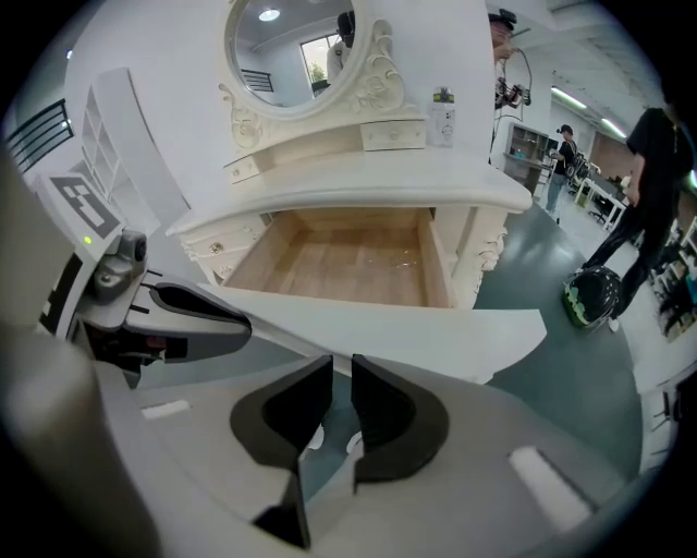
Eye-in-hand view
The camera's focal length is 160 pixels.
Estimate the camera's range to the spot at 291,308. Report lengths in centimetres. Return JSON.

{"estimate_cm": 13.9}

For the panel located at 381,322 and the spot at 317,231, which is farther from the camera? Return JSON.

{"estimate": "spot at 317,231"}

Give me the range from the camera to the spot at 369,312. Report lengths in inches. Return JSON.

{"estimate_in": 5.0}

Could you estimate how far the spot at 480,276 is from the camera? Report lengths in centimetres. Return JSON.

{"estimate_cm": 29.0}

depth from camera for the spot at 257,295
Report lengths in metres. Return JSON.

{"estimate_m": 0.155}

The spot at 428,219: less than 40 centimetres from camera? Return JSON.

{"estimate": true}

